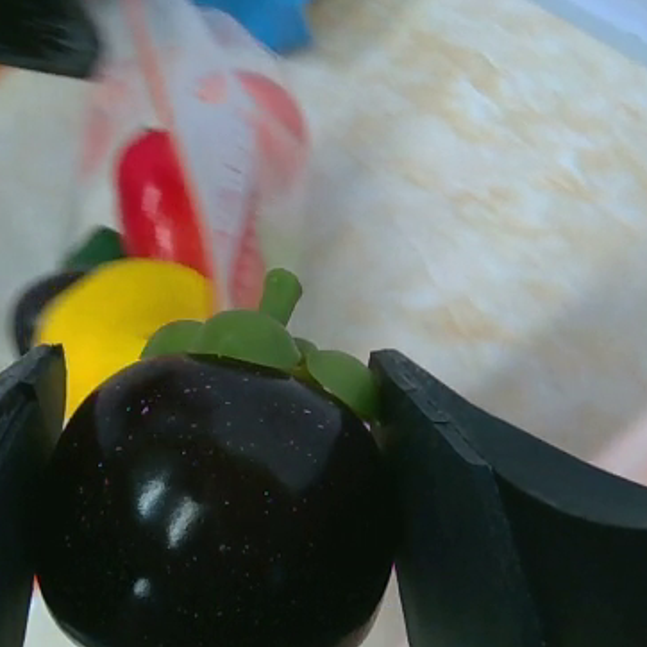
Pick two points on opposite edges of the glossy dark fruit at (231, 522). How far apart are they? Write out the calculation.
Real size ≈ 5.8 cm
Opposite edges: (42, 522), (397, 522)
Apparent size = 397 - 42 = 355 px
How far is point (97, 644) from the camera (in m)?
0.10
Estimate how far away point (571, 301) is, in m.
0.45
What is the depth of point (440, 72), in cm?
52.1
